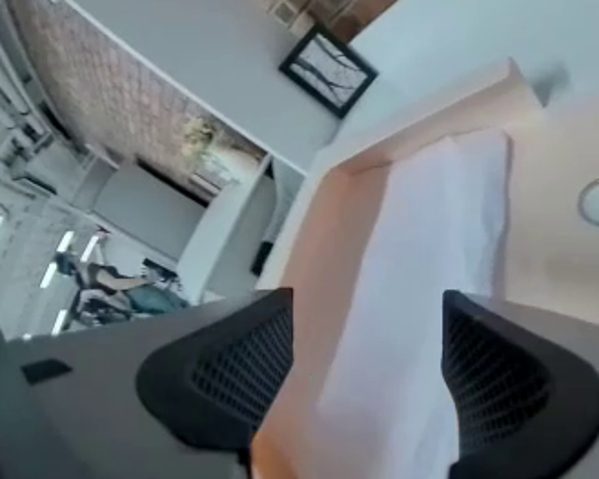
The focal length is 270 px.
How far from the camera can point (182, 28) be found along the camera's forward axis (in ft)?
1.174

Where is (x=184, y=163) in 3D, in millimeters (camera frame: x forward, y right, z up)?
(1747, -754, 458)

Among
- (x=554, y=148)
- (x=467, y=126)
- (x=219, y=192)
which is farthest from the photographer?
(x=219, y=192)

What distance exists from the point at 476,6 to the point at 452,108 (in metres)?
0.282

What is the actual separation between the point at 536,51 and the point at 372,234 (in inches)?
9.31

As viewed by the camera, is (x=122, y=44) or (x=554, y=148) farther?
(x=122, y=44)

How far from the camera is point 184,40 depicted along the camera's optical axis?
362 mm

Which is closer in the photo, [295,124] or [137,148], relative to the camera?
[295,124]

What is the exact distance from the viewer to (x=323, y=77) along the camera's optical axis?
0.442 m

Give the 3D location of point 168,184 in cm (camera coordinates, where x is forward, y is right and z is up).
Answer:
(235.6, -114.1, 42.1)

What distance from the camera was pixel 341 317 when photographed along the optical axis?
24.7cm

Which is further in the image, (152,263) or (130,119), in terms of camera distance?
(152,263)

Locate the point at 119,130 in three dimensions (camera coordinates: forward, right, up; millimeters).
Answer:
(1788, -1319, 686)

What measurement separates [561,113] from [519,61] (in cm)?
9.5

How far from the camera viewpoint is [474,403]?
0.245ft

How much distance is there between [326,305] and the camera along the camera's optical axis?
24.5 centimetres

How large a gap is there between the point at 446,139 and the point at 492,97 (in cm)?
6.8

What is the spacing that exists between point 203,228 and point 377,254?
1.637 metres

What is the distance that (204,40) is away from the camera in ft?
1.233

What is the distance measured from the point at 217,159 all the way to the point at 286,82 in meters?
0.704

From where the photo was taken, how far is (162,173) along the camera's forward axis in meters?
2.311

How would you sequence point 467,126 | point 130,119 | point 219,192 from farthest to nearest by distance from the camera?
point 219,192 > point 130,119 > point 467,126

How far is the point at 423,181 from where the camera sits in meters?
0.225
